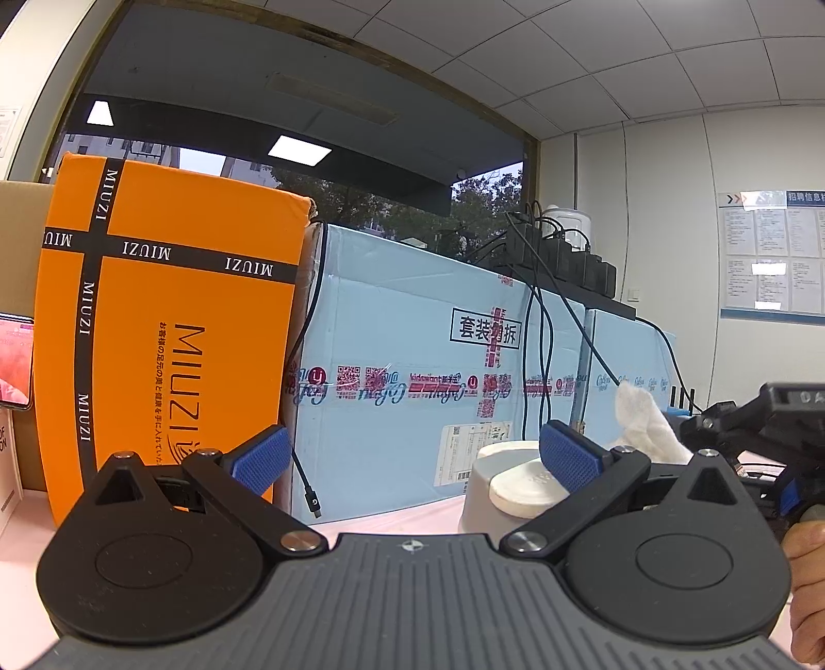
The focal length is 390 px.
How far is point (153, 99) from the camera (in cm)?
235.3
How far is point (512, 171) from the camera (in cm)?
327.2
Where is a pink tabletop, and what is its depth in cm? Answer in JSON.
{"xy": [392, 520], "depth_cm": 38.2}
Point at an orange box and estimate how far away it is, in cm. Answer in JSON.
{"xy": [170, 330], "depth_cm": 24.0}
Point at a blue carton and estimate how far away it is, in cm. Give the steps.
Position in the image: (413, 361)
Opposite edges: (375, 513), (444, 258)
Span in pixels = sqrt((444 - 375)**2 + (513 - 258)**2) = 264 px
Actual span ~ 29.5 cm
Depth = focal length * actual span / span in pixels = 390 * 29.5 / 264 = 43.6 cm
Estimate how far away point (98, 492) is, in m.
0.063
